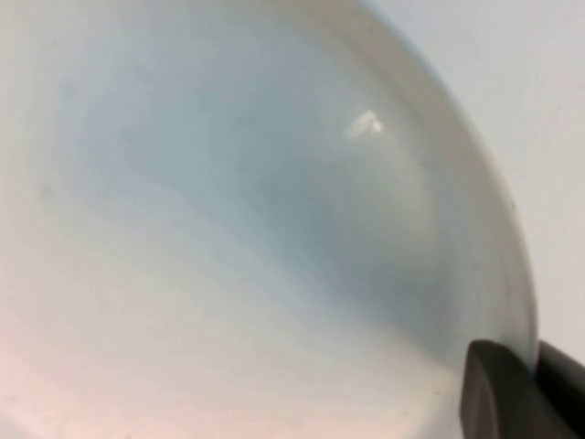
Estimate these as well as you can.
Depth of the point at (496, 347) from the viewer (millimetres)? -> 107 millimetres.
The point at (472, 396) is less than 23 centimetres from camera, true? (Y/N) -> Y
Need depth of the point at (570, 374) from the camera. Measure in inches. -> Its depth is about 3.8 inches.
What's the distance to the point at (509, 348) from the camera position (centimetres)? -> That's 10.8 centimetres.
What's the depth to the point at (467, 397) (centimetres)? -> Maybe 11.4 centimetres.
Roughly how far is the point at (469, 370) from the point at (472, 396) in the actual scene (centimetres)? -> ~0.5 centimetres
